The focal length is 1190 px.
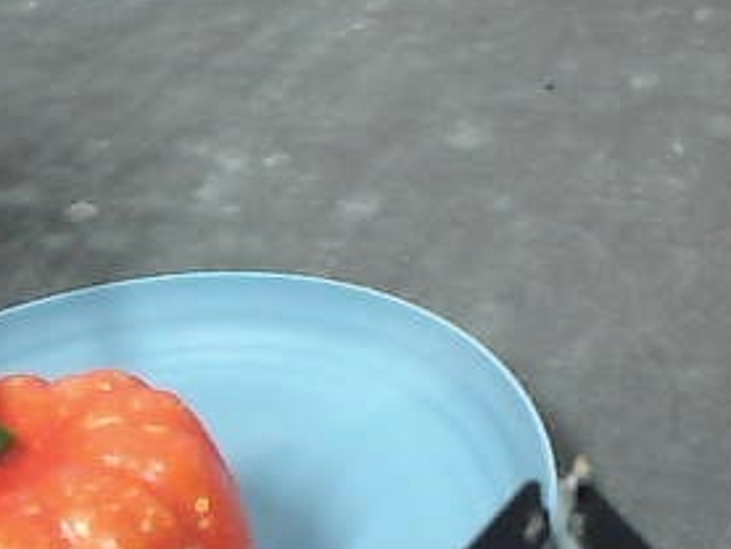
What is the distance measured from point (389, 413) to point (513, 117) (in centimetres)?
19.4

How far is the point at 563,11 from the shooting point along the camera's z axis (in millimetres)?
571

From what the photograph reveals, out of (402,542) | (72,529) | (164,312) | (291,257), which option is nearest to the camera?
(72,529)

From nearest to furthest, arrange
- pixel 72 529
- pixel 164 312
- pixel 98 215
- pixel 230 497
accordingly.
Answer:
pixel 72 529
pixel 230 497
pixel 164 312
pixel 98 215

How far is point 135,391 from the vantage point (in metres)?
0.264

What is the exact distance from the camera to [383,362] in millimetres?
334

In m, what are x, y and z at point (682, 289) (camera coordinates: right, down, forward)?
(0.099, 0.005, 0.365)

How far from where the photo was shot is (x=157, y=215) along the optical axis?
0.446 m

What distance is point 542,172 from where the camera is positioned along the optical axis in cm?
44.0

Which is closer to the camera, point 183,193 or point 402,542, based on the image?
point 402,542

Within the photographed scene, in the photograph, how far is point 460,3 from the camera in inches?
23.44

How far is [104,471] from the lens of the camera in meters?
0.242

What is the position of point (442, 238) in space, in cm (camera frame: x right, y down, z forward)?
(2.6, -1.2, 40.9)

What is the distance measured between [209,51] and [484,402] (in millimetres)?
316

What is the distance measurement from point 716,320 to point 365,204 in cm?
14.2

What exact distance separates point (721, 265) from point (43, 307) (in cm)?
20.5

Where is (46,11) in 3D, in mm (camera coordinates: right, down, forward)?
(-159, -133, 639)

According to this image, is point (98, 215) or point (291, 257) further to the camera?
point (98, 215)

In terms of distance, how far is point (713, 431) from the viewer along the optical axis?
1.015 feet

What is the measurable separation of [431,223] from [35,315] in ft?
0.441

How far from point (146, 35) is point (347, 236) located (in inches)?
8.93

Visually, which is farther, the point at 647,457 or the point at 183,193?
the point at 183,193

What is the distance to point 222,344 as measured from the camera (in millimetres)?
355
